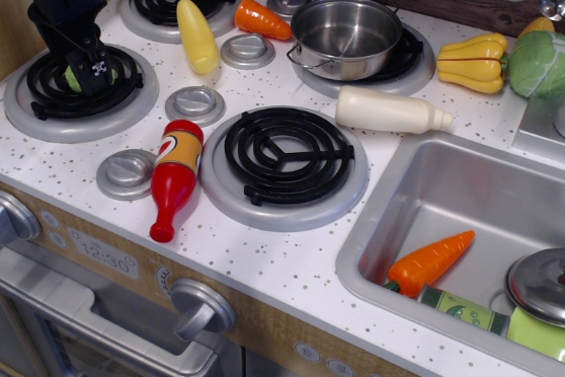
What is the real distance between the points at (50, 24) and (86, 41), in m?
0.039
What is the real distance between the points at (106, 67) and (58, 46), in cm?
6.7
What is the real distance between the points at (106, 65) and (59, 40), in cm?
6.9
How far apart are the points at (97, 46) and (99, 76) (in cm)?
3.7
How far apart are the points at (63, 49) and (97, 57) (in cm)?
8.2
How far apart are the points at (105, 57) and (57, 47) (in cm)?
7.4
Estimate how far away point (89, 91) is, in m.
0.502
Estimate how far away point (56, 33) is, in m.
0.523
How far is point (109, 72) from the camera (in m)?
0.501
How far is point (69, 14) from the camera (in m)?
0.470
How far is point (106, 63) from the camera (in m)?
0.490
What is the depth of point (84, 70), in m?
0.480
